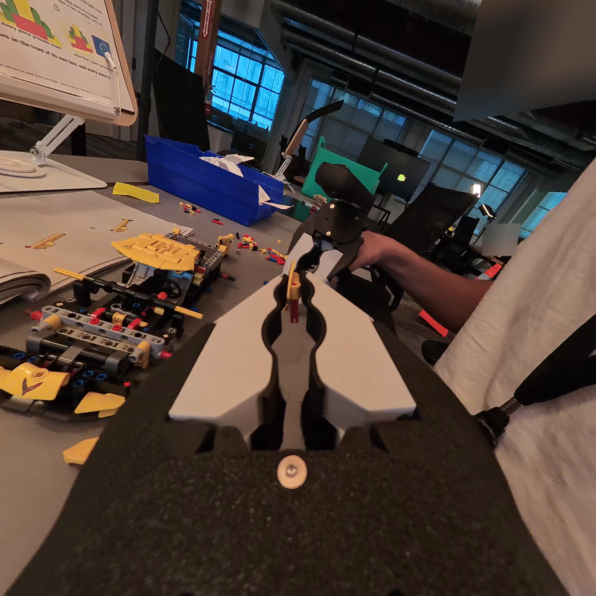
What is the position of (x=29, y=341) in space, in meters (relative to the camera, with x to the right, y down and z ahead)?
(-0.171, 0.028, 0.160)

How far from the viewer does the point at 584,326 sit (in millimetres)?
195

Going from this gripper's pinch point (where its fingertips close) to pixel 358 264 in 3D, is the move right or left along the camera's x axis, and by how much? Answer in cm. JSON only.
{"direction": "right", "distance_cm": 9.3}

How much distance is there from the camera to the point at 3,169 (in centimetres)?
37.8

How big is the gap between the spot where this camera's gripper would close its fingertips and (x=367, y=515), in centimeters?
12.1

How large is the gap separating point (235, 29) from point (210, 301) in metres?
6.777

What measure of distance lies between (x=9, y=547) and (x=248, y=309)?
14.9 centimetres

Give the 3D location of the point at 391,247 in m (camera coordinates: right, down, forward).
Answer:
(0.146, -0.078, 0.390)

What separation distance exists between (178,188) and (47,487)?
0.603 meters

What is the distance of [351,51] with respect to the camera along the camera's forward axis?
486.0cm

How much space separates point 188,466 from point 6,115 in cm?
410.5

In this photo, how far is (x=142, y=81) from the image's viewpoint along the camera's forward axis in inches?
26.36

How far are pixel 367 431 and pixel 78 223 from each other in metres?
0.442

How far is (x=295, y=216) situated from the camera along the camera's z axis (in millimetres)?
906

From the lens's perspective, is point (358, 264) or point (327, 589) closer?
point (327, 589)

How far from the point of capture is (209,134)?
484.2 centimetres

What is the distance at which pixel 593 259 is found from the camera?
0.696ft

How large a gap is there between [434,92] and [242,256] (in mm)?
6314

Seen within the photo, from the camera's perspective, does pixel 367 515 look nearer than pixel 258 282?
Yes

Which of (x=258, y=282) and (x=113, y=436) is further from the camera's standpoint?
(x=258, y=282)

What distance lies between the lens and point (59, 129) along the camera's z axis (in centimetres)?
43.1

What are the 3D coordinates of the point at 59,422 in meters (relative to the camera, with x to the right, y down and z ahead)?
(-0.146, 0.076, 0.152)

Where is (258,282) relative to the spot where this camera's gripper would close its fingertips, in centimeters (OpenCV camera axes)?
(-6.2, -1.0, 23.7)

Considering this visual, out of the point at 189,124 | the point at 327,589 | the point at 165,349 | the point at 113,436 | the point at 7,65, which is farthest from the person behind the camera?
the point at 189,124

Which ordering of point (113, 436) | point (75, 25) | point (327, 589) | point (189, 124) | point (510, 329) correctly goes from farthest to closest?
point (189, 124) > point (75, 25) > point (510, 329) > point (113, 436) > point (327, 589)

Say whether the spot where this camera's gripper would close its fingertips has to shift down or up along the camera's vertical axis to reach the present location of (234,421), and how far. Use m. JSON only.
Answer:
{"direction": "down", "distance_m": 0.046}

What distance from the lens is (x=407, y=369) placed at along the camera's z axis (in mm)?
76
